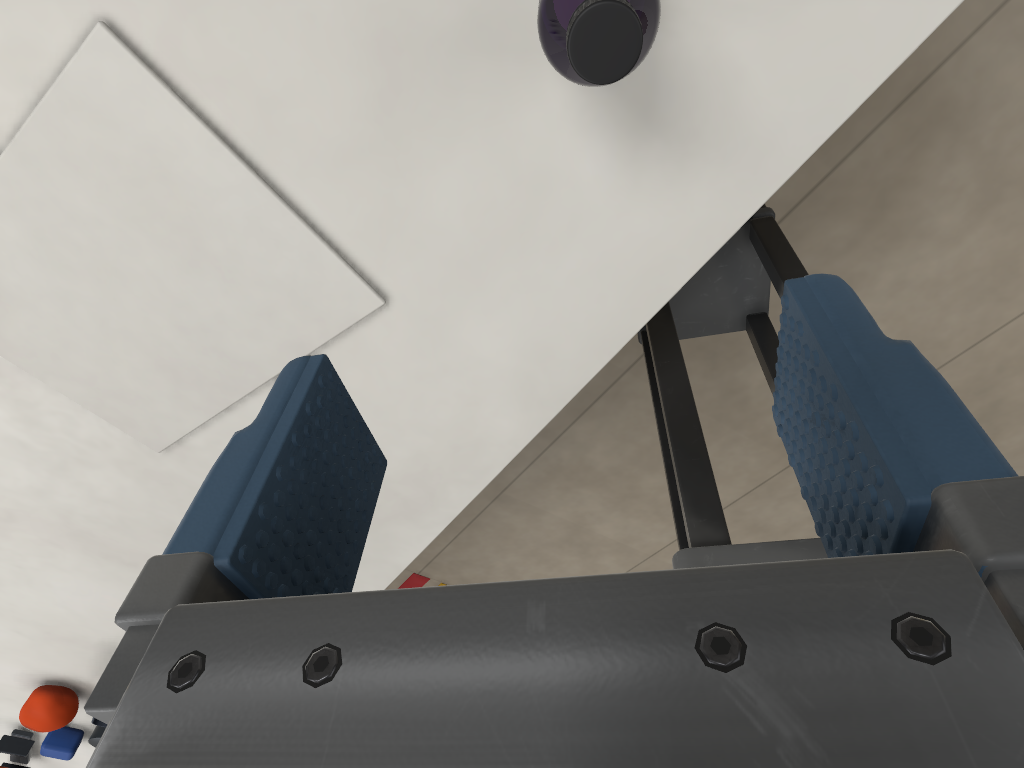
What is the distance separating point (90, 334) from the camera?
0.42 metres

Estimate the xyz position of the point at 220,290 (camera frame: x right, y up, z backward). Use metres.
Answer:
(-0.194, 0.062, -0.385)

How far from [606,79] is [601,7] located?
2.2 centimetres

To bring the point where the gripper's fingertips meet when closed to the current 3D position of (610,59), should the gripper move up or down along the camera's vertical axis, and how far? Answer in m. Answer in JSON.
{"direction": "up", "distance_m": 0.112}

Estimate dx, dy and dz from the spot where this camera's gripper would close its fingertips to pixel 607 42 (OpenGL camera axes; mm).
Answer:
(23, 116, -65)

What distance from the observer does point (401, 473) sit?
0.51m

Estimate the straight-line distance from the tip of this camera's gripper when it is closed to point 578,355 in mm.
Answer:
282

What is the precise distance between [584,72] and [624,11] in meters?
0.02

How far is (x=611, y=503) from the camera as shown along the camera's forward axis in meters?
1.80

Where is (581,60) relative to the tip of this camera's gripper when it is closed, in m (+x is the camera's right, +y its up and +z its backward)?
(0.015, 0.112, -0.070)

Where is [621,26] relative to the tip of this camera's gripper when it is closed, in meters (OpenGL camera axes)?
(0.027, 0.120, -0.062)

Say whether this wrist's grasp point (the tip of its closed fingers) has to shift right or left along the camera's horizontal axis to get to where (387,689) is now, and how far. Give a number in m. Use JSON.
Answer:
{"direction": "left", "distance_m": 0.023}

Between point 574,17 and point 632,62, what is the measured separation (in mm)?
25

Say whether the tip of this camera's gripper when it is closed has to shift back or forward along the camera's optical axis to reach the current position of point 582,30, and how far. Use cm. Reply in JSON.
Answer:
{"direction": "forward", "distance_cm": 6.3}

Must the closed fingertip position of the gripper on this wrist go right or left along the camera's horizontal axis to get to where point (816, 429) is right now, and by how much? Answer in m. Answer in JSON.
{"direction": "right", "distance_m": 0.045}

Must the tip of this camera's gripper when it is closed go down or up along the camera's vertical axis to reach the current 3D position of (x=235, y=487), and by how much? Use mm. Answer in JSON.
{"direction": "down", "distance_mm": 18}

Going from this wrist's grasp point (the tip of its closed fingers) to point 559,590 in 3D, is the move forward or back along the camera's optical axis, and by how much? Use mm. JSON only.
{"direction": "back", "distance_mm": 66}

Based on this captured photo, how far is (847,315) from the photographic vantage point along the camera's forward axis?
9.7 centimetres

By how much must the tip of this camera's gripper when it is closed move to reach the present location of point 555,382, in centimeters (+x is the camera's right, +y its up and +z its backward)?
(2.3, 0.1, -29.7)

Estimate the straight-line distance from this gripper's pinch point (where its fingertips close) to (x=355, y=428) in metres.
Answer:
0.05
